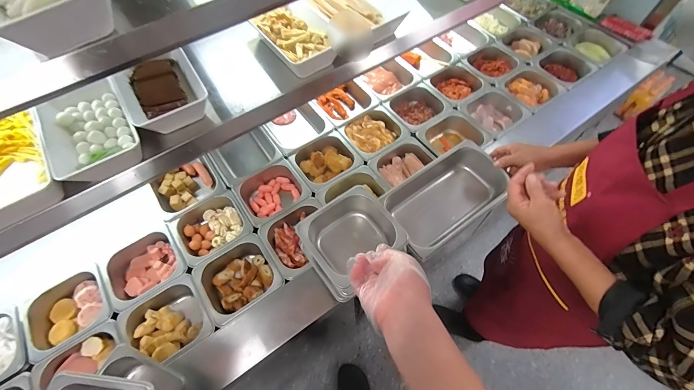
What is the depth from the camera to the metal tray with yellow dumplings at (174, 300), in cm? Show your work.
Edges: (125, 342), (200, 295)
Real size parallel to the image plane ≈ 20.0 cm
Apparent size = sqrt((200 - 125)^2 + (342 - 295)^2) = 89 px
Focal length ≈ 310 px
Depth = focal length * real size / apparent size = 310 * 20.0 / 89 = 69.7 cm
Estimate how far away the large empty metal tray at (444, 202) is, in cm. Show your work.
Edges: (408, 247), (508, 177)
Real size parallel to the image plane ≈ 30.2 cm
Apparent size = sqrt((508 - 408)^2 + (247 - 177)^2) = 122 px
Depth = focal length * real size / apparent size = 310 * 30.2 / 122 = 76.7 cm
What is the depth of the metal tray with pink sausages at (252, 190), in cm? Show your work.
Edges: (244, 212), (300, 179)
Real size parallel to the image plane ≈ 18.0 cm
Apparent size = sqrt((300 - 244)^2 + (212 - 179)^2) = 65 px
Depth = focal length * real size / apparent size = 310 * 18.0 / 65 = 85.8 cm
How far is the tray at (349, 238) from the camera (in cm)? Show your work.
Edges: (315, 269), (390, 214)
Real size parallel to the image plane ≈ 19.6 cm
Apparent size = sqrt((390 - 315)^2 + (269 - 214)^2) = 93 px
Depth = focal length * real size / apparent size = 310 * 19.6 / 93 = 65.3 cm
